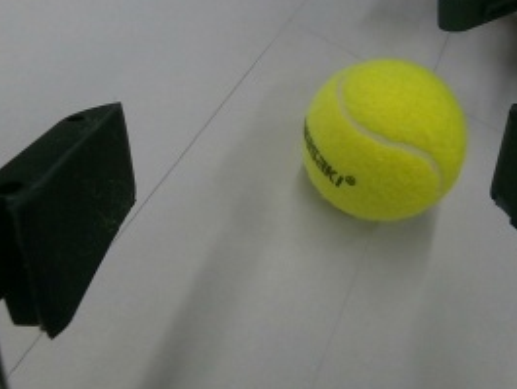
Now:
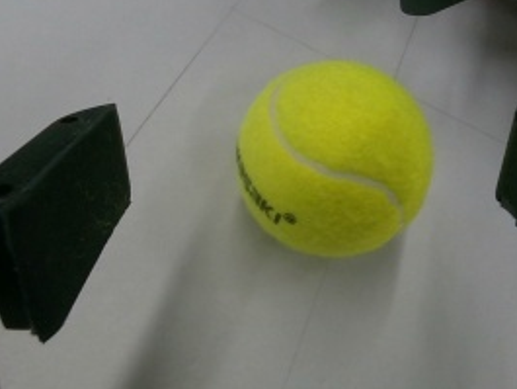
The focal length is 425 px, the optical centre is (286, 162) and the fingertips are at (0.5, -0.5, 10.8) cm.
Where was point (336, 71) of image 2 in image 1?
[391, 66]
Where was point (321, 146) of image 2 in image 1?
[380, 121]
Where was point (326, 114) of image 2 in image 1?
[384, 96]
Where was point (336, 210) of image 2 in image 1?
[390, 173]
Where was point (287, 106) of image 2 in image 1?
[352, 90]
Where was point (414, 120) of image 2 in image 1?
[453, 107]
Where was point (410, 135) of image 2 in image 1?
[450, 117]
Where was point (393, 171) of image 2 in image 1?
[436, 144]
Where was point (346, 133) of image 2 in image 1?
[400, 112]
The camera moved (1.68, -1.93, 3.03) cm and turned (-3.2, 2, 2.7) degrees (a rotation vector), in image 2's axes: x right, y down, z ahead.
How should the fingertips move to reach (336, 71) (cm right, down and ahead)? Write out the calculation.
Match in image 1: (391, 66)
Lens distortion: small
Without the rotation = (391, 66) rotated by (3.2, -2, -2.7) degrees = (372, 37)
Parallax in x = 372 - 336 = 36 px
Pixels from centre = 372 - 286 = 86 px
Depth = (focal length · move right - pixels from centre · move ahead) / parallax = (425 · 1.68 - 86 · 3.03) / 36 = (714 - 260.58) / 36 = 453.42 / 36 = 12.6 cm
Right of the camera = (x - centre x) · depth / focal length = (336 - 286) · 12.6 / 425 = 1.5 cm
Down from the camera = (y - centre y) · depth / focal length = (71 - 162) · 12.6 / 425 = -2.7 cm
From the fingertips = (right, down, depth) - fingertips = (1.5, -2.7, 12.6) - (0.5, -0.5, 10.8) = (1.0, -2.2, 1.8) cm
Is that point where the fingertips would close? no
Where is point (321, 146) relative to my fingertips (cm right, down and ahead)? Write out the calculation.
Match in image 1: (380, 121)
Lens distortion: small
Without the rotation = (380, 121) rotated by (3.2, -2, -2.7) degrees = (363, 93)
Parallax in y = 93 - 146 = -53 px
Pixels from centre = 93 - 162 = -69 px
Depth = (focal length · move down - pixels from centre · move ahead) / parallax = (425 · (-1.93) - (-69) · 3.03) / (-53) = (-820.25 - (-209.07)) / (-53) = -611.18 / (-53) = 11.5 cm
Right of the camera = (x - centre x) · depth / focal length = (321 - 286) · 11.5 / 425 = 0.9 cm
Down from the camera = (y - centre y) · depth / focal length = (146 - 162) · 11.5 / 425 = -0.4 cm
From the fingertips = (right, down, depth) - fingertips = (0.9, -0.4, 11.5) - (0.5, -0.5, 10.8) = (0.4, 0.1, 0.7) cm
Is that point where the fingertips would close? maybe
